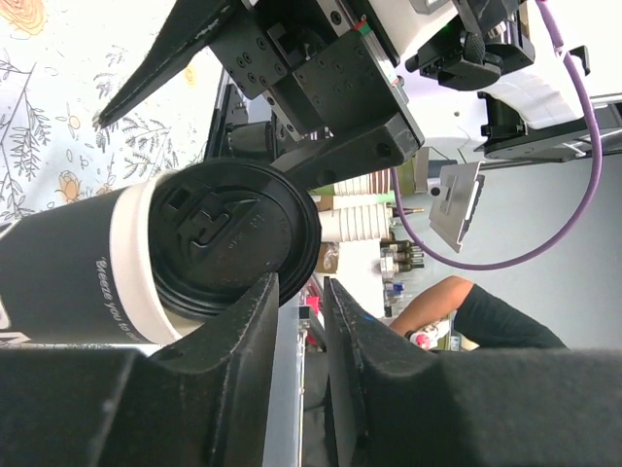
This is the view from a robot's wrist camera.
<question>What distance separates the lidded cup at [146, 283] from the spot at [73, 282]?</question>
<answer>3.2 cm</answer>
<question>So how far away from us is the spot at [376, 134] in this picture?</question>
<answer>16.9 cm</answer>
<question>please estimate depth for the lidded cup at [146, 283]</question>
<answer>14.5 cm</answer>
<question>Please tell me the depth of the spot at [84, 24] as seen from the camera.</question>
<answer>28.3 cm</answer>
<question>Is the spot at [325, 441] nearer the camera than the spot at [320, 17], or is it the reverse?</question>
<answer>The spot at [320, 17]</answer>
